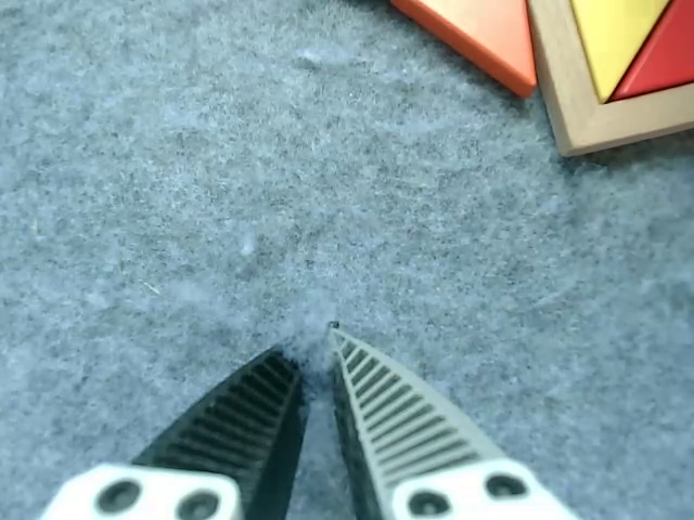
Q: Looking at this photo, what's the depth of pixel (624, 105)?
A: Looks like 124 mm.
Q: Looking at this photo, what's the depth of pixel (104, 186)?
A: Looks like 142 mm.
Q: Looking at this photo, what's the depth of pixel (21, 272)?
A: Looks like 142 mm.
Q: Looking at this photo, what's the depth of pixel (688, 242)?
A: Looks like 126 mm.
Q: Looking at this photo, what's the depth of pixel (262, 202)?
A: Looks like 137 mm.
Q: Looking at this photo, what's the depth of pixel (211, 265)?
A: Looks like 137 mm.
